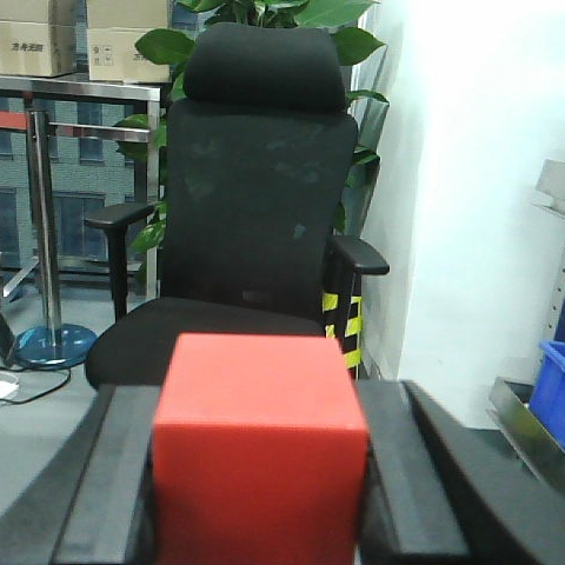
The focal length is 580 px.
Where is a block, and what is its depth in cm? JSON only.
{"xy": [260, 441], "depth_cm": 7.8}
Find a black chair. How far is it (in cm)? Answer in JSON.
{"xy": [256, 200], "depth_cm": 147.3}
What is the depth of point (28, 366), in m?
1.997
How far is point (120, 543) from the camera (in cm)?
6.5
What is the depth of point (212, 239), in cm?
150.1
